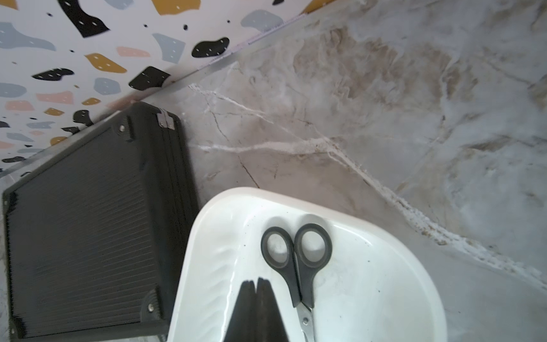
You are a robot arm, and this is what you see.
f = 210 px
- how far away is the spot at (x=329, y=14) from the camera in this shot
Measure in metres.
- 0.211 m
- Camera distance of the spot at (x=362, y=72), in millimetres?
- 197 mm
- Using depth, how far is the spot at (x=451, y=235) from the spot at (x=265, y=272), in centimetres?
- 15.2 cm
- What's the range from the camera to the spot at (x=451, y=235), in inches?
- 6.7 in
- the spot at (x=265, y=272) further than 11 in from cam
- No
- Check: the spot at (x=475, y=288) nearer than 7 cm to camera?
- No
